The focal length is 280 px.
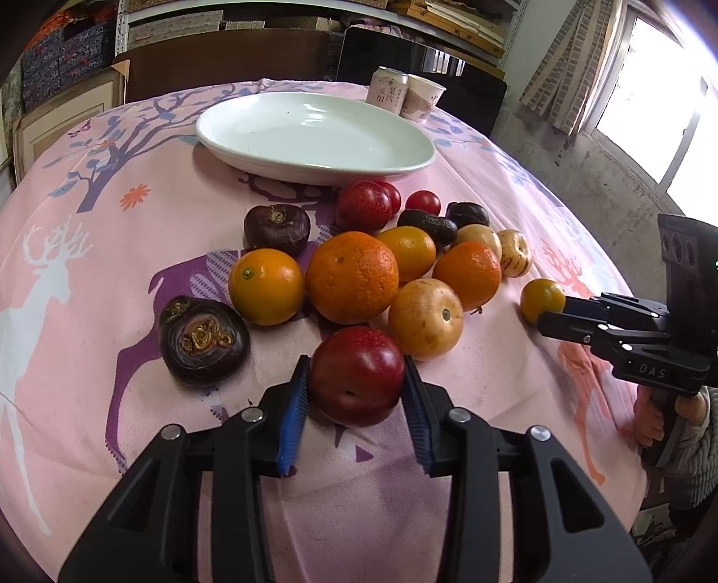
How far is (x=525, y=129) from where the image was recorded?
3.744 feet

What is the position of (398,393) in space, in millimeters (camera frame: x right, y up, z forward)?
(18, -40, 105)

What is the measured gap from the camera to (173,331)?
0.331 ft

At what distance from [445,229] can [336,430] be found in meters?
0.143

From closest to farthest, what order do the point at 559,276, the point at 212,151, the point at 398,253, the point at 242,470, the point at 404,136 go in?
the point at 242,470
the point at 398,253
the point at 212,151
the point at 559,276
the point at 404,136

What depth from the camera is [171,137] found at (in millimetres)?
233

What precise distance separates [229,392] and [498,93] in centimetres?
173.8

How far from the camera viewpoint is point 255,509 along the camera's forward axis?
0.147ft

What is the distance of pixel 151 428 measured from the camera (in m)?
0.089

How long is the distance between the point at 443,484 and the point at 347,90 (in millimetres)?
654

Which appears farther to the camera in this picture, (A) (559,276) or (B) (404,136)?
(B) (404,136)

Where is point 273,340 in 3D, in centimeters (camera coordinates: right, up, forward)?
(-4.1, -2.3, 13.4)

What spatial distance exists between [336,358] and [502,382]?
4.41 inches

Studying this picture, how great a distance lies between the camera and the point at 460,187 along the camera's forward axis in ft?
0.940

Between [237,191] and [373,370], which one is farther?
[237,191]

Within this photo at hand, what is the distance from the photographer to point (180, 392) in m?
0.105

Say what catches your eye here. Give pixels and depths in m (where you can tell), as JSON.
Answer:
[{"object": "pink deer-print tablecloth", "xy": [111, 250]}, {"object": "dark red plum", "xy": [356, 391], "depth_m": 0.097}, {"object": "white oval plate", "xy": [314, 172], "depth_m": 0.178}]

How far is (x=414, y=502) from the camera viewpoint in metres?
0.097
